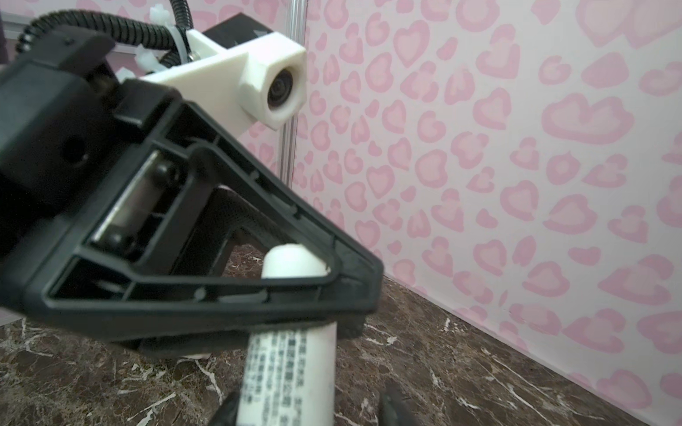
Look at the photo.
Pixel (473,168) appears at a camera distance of 58.1 centimetres.
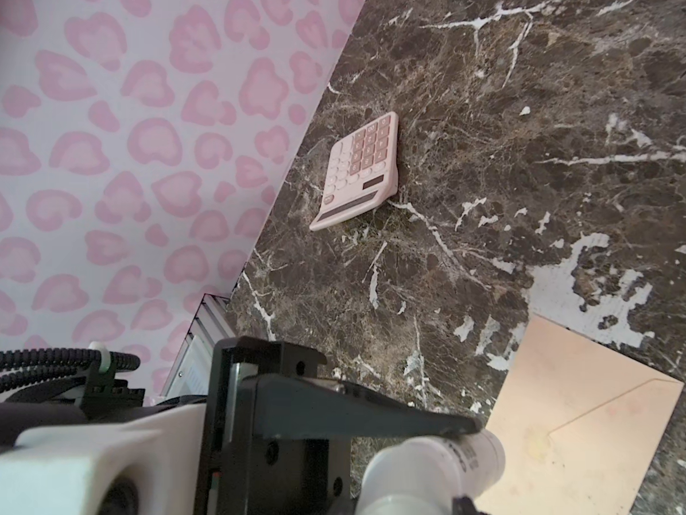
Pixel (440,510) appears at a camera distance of 8.5 centimetres.
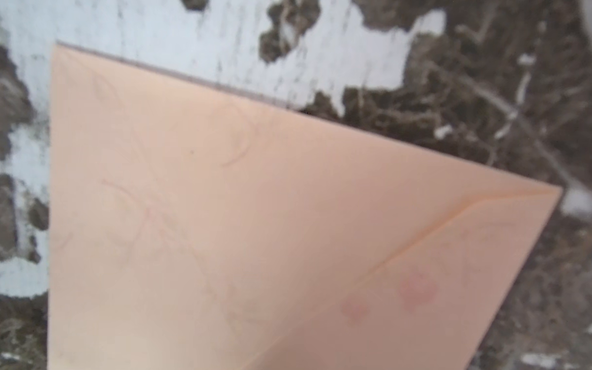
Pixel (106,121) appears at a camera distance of 7.7 centimetres.
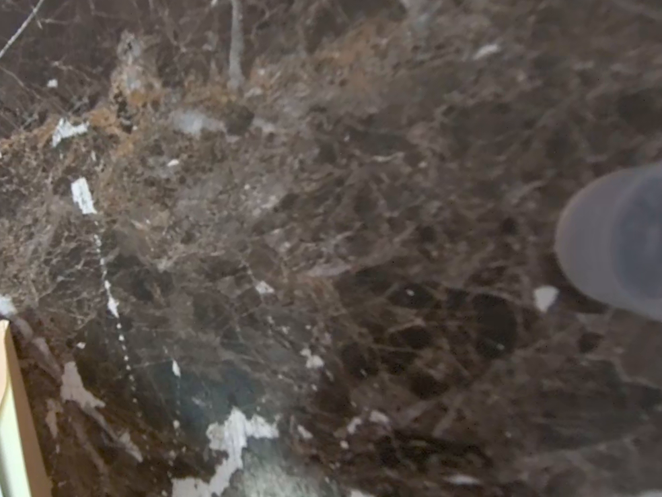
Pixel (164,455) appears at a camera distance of 12.3 centimetres.
